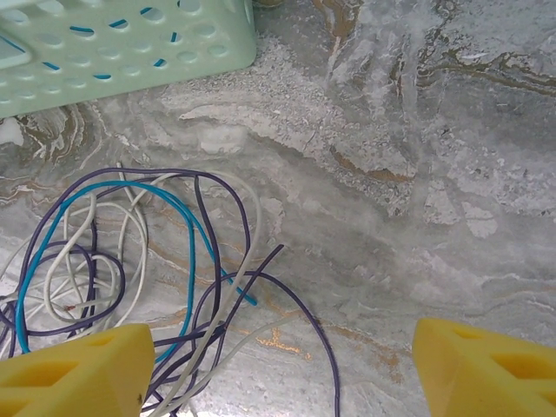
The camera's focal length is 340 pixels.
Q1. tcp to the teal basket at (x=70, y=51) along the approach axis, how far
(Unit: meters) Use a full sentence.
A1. The gripper's remaining advance to be level with the teal basket at (x=70, y=51) is 0.084 m.

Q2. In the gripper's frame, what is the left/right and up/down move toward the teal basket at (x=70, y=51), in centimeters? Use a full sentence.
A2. The in-plane displacement from the gripper axis to the teal basket at (x=70, y=51) amounts to 8.7 cm to the left and 7.1 cm up.

